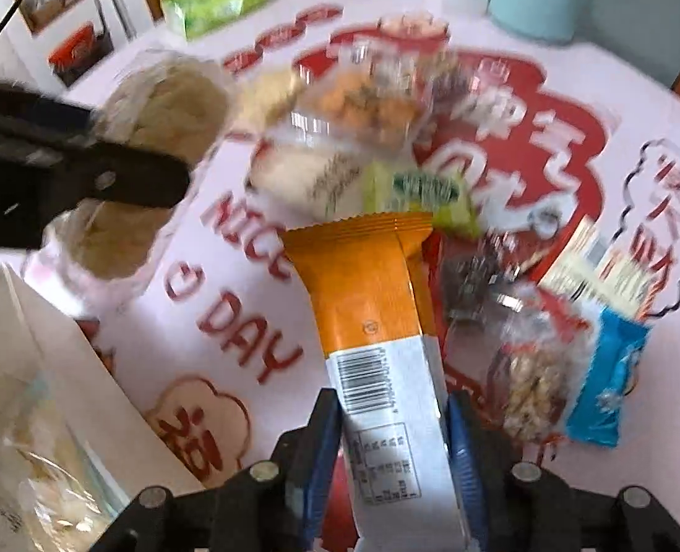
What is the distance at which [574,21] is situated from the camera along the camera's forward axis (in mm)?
315

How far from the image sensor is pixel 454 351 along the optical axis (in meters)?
0.205

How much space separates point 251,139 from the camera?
0.991 ft

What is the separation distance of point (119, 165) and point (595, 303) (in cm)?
24.2

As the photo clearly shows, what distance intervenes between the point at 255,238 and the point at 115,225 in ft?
0.452

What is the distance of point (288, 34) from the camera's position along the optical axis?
38.4cm

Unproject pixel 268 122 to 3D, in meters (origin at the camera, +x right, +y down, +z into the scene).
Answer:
(-0.058, -0.119, 0.274)

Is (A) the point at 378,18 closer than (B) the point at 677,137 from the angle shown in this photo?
No

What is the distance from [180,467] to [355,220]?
175 mm

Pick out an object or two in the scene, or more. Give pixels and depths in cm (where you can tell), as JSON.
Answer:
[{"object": "white box", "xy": [15, 370]}, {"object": "orange-and-white bar", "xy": [385, 370], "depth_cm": 11.4}]

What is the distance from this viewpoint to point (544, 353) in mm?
176

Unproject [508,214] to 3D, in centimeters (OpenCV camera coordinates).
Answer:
(10.8, -4.1, 22.5)

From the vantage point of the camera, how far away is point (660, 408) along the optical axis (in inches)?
6.61

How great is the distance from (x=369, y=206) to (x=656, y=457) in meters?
0.250

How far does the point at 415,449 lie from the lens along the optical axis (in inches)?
4.10

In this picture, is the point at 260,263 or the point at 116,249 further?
the point at 260,263

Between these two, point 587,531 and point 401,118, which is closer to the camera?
point 587,531

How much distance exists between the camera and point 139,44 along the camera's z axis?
0.453 meters
